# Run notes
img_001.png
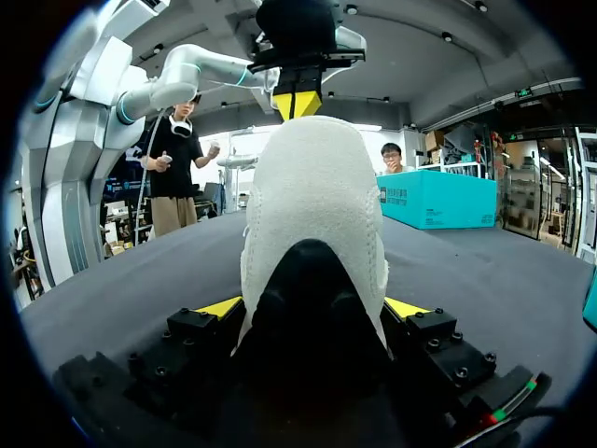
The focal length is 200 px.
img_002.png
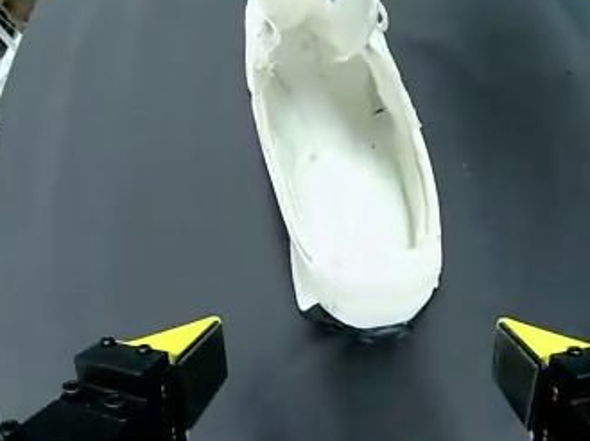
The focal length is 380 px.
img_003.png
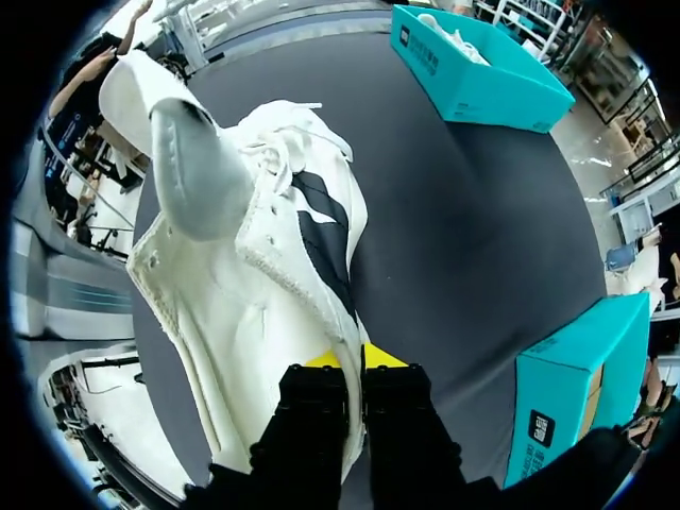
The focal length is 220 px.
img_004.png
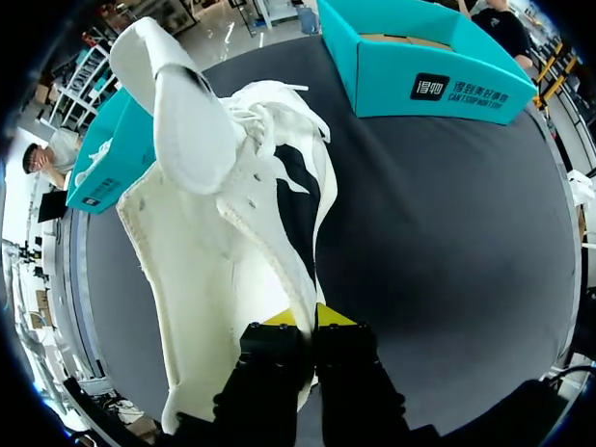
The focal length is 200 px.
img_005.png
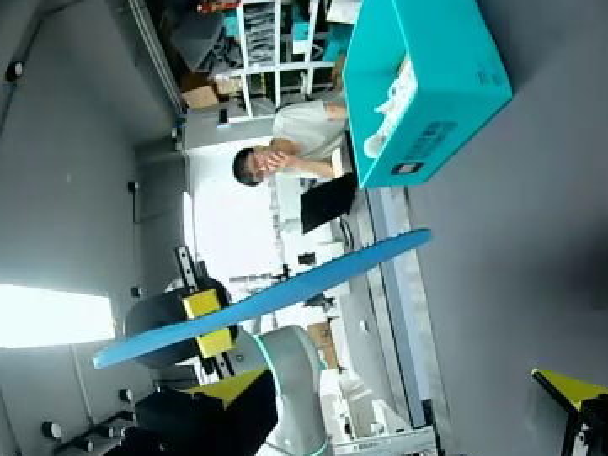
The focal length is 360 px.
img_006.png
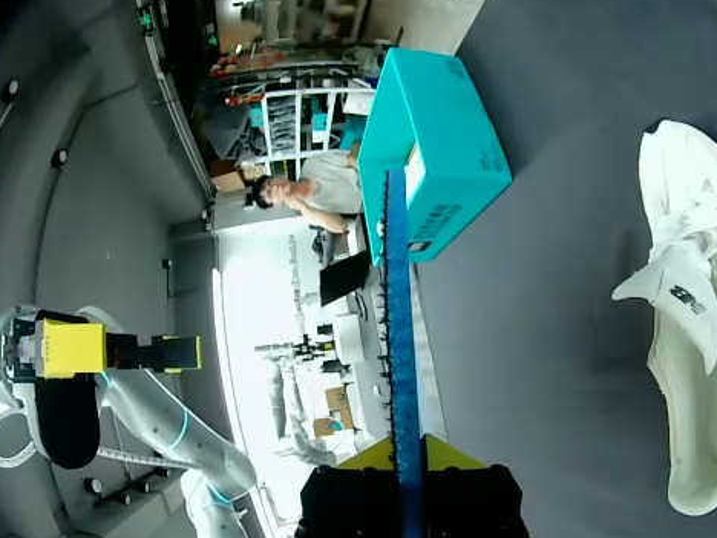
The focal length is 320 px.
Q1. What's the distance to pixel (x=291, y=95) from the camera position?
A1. 3.075 metres

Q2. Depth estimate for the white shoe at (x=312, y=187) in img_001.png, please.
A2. 0.079 metres

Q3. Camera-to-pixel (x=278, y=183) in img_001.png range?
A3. 0.083 metres

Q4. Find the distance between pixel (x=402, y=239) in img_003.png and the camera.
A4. 0.275 metres

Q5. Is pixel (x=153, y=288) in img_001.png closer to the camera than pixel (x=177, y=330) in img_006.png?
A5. yep

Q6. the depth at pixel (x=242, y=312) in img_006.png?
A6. 4.725 metres

